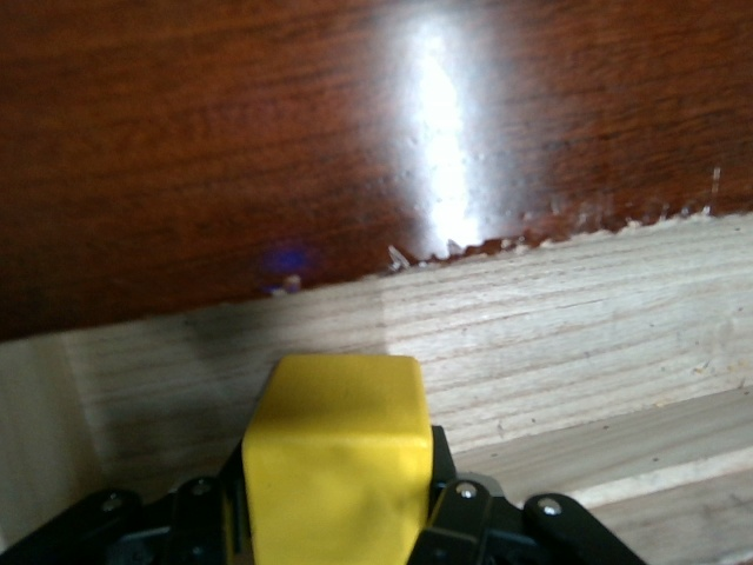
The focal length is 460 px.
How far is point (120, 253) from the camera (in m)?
0.082
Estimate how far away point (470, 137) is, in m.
0.087
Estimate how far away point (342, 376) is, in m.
0.148
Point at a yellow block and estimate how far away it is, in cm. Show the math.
Position in the image: (338, 446)
Opposite edges: (244, 460), (431, 460)
Span in pixels = 431 - 244 = 187 px
Physical span: about 4.9 cm
Depth = focal length * physical span / span in pixels = 460 * 4.9 / 187 = 12.1 cm
